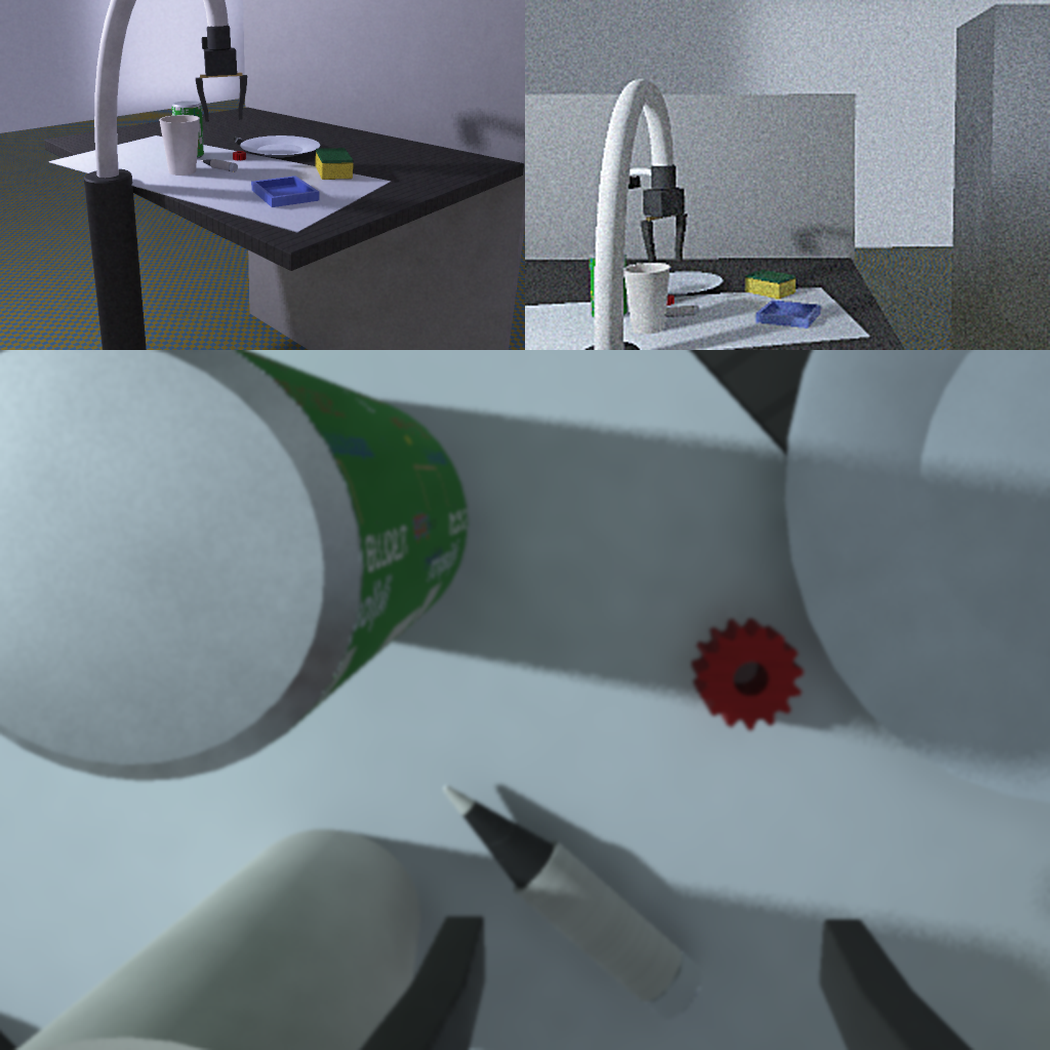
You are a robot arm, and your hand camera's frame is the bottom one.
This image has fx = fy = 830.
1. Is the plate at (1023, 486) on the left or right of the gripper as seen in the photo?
right
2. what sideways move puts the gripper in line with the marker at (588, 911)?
0.014 m to the left
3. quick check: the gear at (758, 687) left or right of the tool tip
right
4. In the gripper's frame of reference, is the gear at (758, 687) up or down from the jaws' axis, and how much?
0.027 m up
